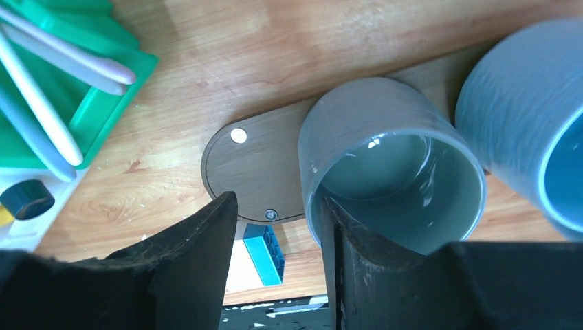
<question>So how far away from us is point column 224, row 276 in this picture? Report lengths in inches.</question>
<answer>4.8 in</answer>
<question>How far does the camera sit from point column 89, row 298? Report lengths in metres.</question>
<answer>0.044 m</answer>
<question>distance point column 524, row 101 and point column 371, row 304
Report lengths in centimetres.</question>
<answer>14.6 cm</answer>
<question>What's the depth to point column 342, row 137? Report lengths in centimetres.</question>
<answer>15.1 cm</answer>
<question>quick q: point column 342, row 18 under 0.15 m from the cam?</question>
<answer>no</answer>
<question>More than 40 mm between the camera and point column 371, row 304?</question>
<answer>yes</answer>
